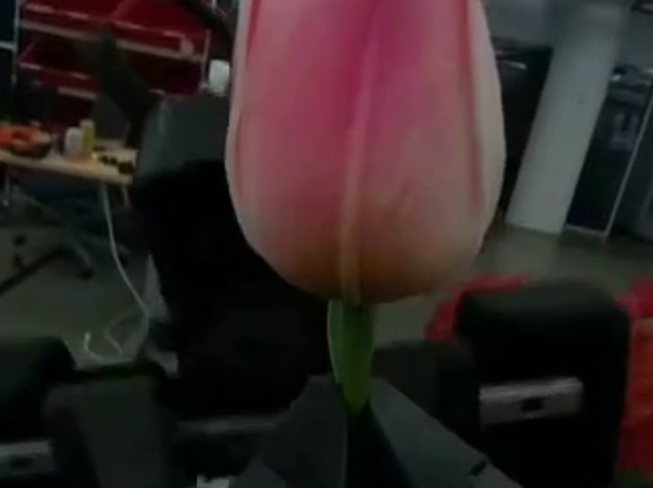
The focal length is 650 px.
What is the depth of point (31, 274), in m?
3.604
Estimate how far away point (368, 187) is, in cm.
8.4
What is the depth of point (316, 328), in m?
0.193
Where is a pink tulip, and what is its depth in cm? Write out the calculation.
Pixel: (364, 105)
Edges: (230, 118), (503, 118)
Size in pixels = 503 - 230 = 273 px
True size ~ 3.8 cm
Depth = focal length * true size / size in pixels = 650 * 3.8 / 273 = 9.0 cm
